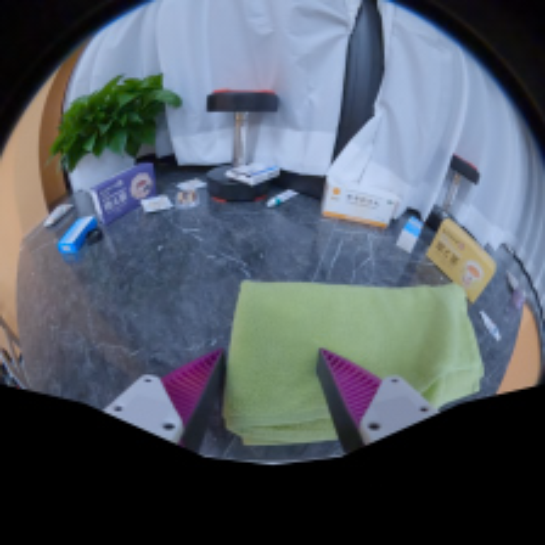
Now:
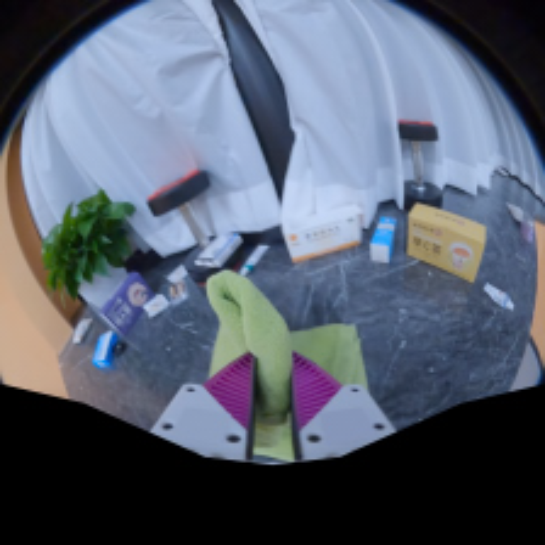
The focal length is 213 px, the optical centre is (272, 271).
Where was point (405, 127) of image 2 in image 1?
[457, 160]
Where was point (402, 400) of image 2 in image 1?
hidden
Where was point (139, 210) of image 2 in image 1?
[185, 107]
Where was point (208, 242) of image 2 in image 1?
[244, 162]
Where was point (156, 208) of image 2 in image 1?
[216, 102]
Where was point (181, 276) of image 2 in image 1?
[194, 186]
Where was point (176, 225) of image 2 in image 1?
[212, 136]
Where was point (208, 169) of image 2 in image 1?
[282, 97]
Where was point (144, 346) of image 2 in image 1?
[128, 239]
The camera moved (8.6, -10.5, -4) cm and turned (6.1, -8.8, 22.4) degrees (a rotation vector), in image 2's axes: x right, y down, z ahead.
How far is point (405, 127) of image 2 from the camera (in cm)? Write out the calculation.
Match in image 1: (457, 160)
Lens distortion: too large to triangulate
Depth by eye ≈ 35.1 cm
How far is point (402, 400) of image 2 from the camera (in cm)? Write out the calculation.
Match in image 1: hidden, so can't triangulate
Depth by eye ≈ 19.7 cm
